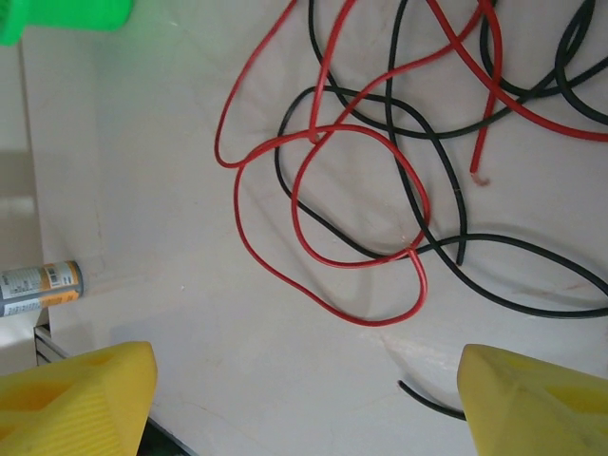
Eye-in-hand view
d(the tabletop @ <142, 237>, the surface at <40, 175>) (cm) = 28.4
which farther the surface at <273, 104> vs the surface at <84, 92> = surface at <84, 92>
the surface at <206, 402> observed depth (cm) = 33.8
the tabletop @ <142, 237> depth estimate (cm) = 37.2
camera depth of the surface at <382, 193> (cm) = 20.7
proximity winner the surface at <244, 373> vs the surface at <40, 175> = surface at <244, 373>
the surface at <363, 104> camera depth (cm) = 20.8
